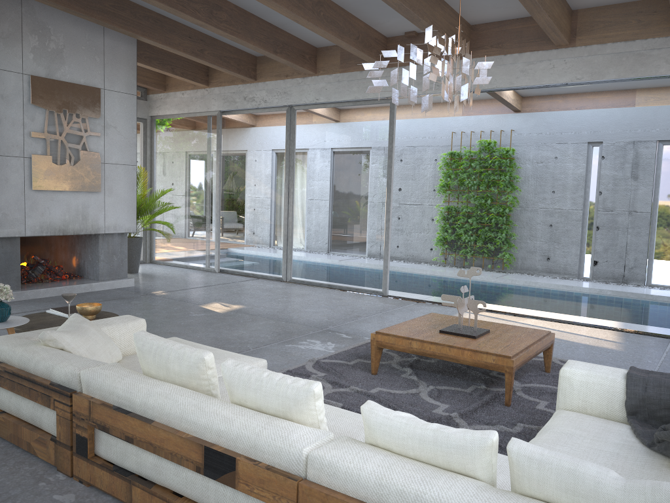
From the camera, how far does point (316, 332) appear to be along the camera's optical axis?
587cm

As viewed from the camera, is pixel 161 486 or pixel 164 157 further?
pixel 164 157

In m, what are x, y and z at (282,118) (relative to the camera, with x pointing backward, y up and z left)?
(-9.09, 2.09, 0.82)

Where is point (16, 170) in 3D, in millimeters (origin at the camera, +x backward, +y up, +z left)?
(-6827, 951, 3753)

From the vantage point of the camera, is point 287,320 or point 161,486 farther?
point 287,320

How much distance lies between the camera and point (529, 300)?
8.62m

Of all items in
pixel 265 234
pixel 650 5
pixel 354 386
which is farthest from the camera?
pixel 265 234

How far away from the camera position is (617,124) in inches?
398

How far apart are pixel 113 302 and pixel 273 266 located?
2.88 m

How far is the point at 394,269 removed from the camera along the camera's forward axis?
11692 mm

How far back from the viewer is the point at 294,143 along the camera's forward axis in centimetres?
897

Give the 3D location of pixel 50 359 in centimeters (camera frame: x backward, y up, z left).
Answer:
(-292, -54, 144)

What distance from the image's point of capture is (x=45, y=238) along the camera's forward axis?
8723 millimetres

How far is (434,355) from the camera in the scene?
4.18 metres

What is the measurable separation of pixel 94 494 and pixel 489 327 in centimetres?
322

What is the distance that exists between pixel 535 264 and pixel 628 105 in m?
3.21

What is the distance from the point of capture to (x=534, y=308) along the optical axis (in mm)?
7987

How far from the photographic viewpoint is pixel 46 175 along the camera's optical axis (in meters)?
7.09

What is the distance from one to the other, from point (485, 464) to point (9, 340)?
2.69 meters

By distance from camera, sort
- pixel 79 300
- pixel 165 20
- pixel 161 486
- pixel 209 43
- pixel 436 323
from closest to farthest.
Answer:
pixel 161 486, pixel 436 323, pixel 79 300, pixel 165 20, pixel 209 43

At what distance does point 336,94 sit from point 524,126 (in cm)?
449

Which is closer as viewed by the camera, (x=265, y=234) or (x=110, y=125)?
(x=110, y=125)

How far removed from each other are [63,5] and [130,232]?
3000 mm
